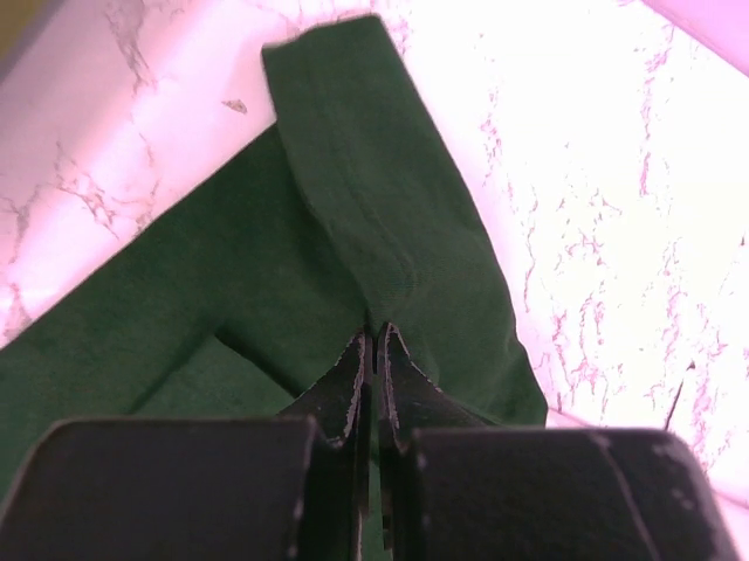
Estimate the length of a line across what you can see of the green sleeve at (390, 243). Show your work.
Actual span ≈ 7.5 cm
Edges: (346, 267), (473, 201)
Apparent span = √((473 − 346)² + (267 − 201)²) = 143 px
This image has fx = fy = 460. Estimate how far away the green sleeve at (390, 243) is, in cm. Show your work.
Distance from the camera = focal length × actual span / apparent span = 460 × 7.5 / 143 = 24.1 cm
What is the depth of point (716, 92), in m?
0.274
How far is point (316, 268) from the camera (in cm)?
22.6
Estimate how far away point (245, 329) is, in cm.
22.2
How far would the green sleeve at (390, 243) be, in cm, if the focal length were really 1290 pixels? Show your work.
Distance from the camera = focal length × actual span / apparent span = 1290 × 7.5 / 143 = 67.7 cm
